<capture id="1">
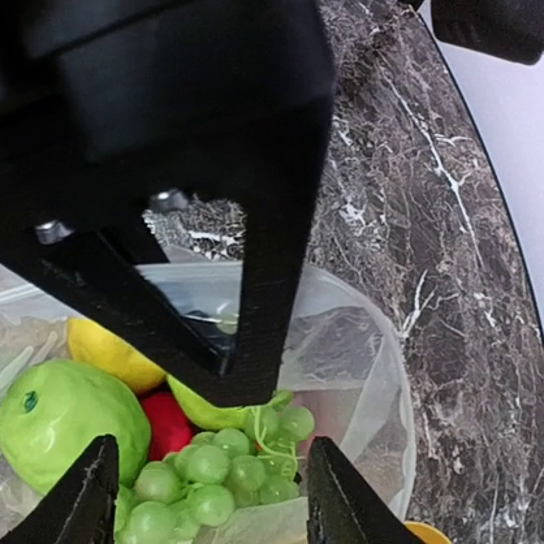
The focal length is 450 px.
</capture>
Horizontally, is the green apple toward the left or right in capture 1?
left

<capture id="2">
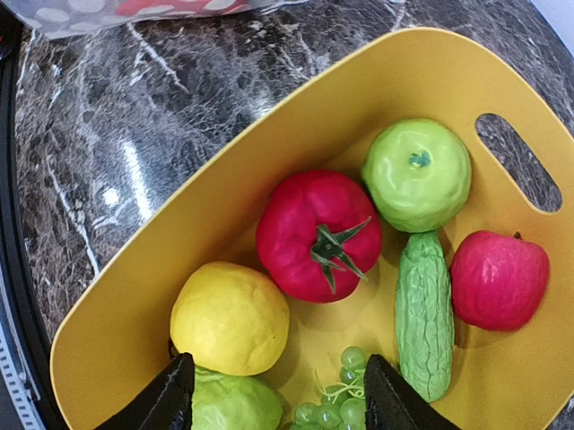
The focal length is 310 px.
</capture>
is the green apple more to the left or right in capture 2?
right

